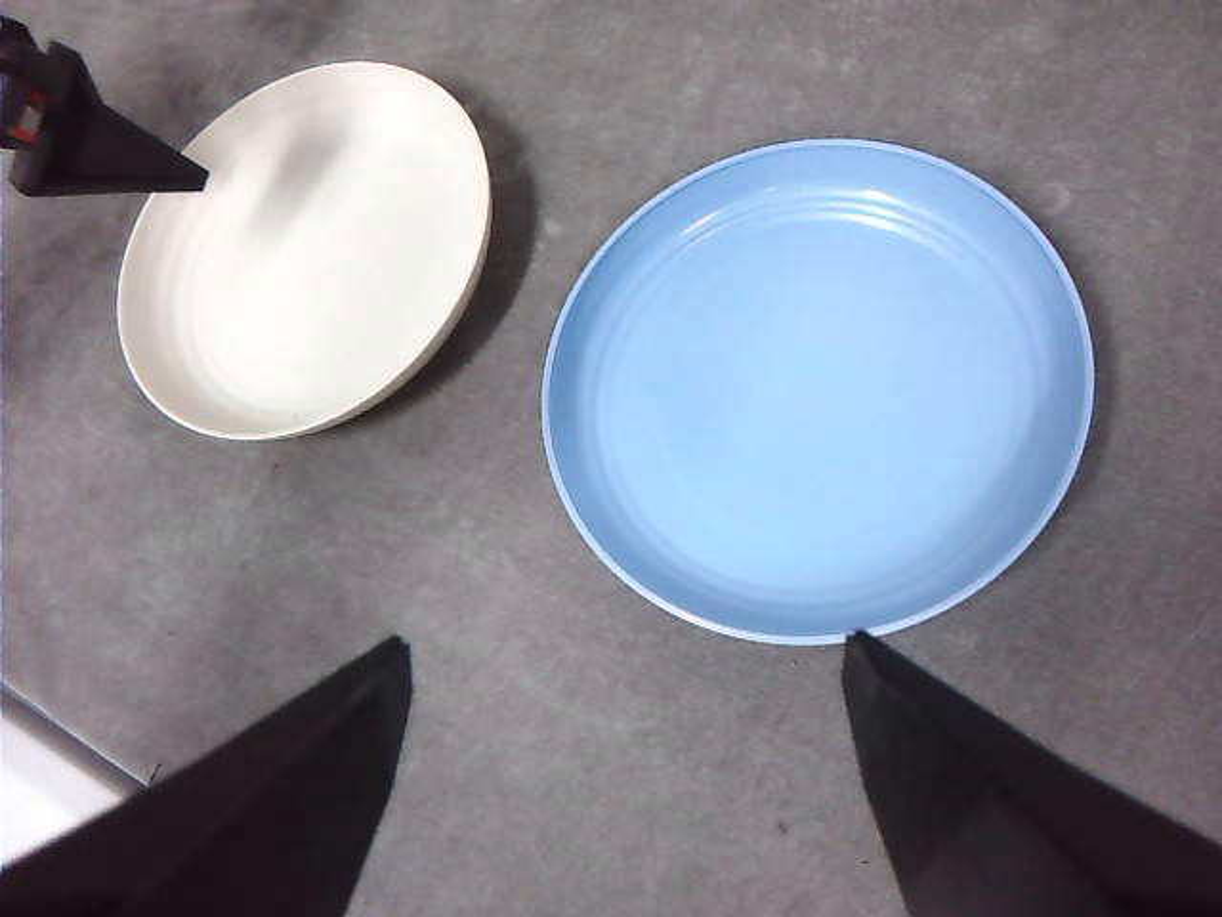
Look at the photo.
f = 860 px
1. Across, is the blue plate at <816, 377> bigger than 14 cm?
Yes.
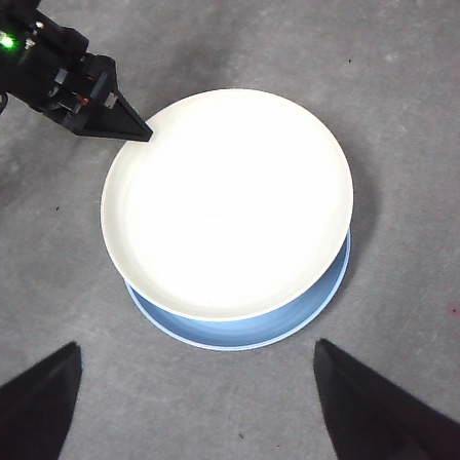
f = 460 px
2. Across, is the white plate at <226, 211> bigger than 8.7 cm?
Yes.
